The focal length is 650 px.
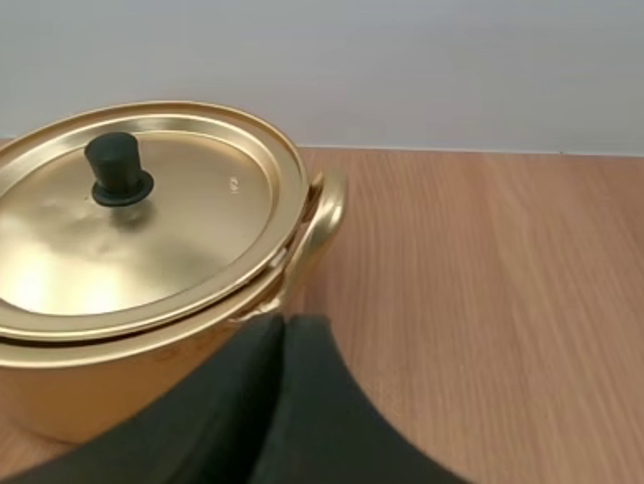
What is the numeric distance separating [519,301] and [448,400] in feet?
0.264

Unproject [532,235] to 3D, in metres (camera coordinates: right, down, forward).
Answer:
(0.130, -0.004, 0.390)

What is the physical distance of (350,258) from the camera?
0.379 meters

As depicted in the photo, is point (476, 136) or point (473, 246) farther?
point (476, 136)

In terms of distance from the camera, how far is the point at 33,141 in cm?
31.9

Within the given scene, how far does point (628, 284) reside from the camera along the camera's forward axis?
35.1 centimetres

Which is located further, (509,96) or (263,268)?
(509,96)

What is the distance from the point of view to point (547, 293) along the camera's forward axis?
34.8 cm

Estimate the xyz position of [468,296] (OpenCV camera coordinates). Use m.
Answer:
(0.079, 0.029, 0.348)

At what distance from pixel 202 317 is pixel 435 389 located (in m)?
0.119

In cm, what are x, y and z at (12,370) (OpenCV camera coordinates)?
(-10.2, 4.2, 22.2)

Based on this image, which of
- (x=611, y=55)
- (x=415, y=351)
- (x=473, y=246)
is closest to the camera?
(x=415, y=351)

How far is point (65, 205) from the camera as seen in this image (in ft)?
0.940

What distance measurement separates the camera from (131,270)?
0.254 m

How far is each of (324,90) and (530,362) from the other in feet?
0.824

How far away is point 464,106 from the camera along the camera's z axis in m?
0.463

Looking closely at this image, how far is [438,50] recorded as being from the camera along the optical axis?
0.439 meters

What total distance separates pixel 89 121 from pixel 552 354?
258mm

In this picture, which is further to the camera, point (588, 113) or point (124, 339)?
point (588, 113)

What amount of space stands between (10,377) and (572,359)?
0.795 feet

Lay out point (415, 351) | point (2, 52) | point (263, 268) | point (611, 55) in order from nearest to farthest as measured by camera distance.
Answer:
point (263, 268)
point (415, 351)
point (611, 55)
point (2, 52)

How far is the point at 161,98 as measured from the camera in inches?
19.03

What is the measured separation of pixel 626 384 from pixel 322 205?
16.4cm
